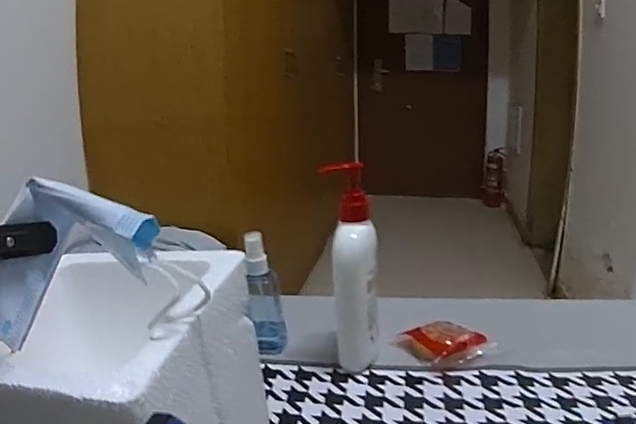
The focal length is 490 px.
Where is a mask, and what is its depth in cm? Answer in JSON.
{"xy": [17, 294], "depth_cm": 20.8}
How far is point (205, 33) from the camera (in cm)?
128.2
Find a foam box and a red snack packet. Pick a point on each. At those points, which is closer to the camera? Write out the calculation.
Foam box: pixel (88, 422), depth ≈ 18.0 cm
Red snack packet: pixel (443, 342), depth ≈ 48.7 cm
Depths: 18.0 < 48.7
Closer to the camera: foam box
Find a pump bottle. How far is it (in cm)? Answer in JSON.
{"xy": [355, 286], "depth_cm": 44.3}
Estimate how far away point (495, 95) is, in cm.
365.3
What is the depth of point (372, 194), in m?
4.07
